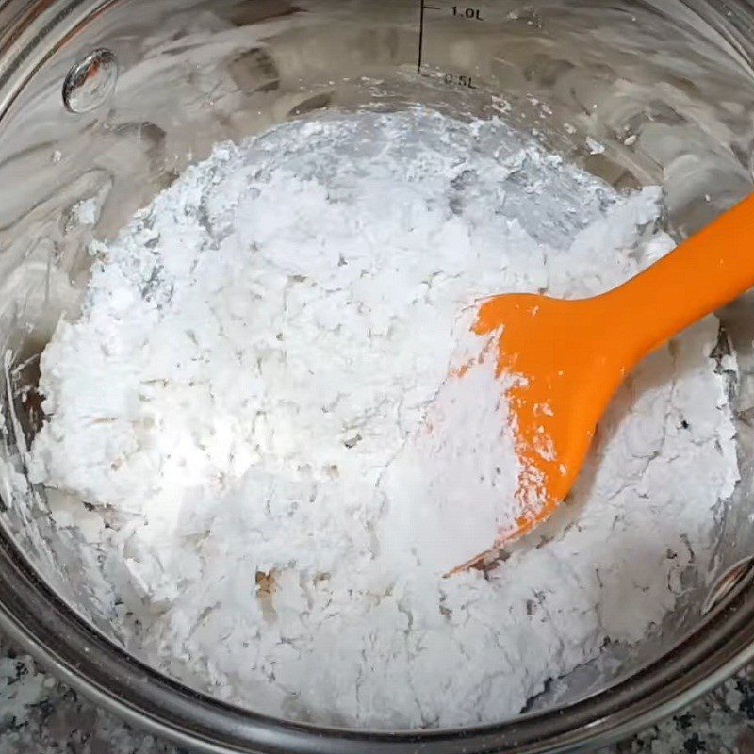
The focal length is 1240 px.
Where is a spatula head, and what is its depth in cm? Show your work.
Position in the image: (551, 390)
Edge pixels: (546, 518), (555, 300)
Size in pixels = √((555 - 546)² + (518 - 300)²) = 218 px
Actual size ≈ 5.8 cm
Distance = focal length · actual size / size in pixels = 1240 · 5.8 / 218 = 33.0 cm
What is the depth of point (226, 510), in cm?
34.0
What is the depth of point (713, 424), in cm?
34.2
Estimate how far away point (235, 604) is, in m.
0.323
